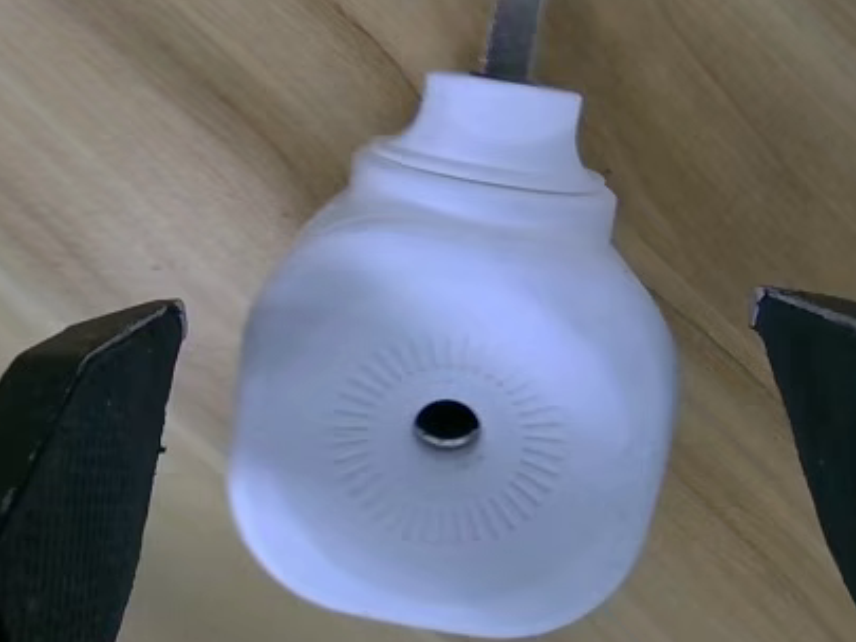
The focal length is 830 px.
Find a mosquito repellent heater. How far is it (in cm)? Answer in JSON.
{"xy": [455, 440], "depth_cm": 9.5}
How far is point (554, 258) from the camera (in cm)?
9.0
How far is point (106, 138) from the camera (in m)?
0.13
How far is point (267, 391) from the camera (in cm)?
9.4
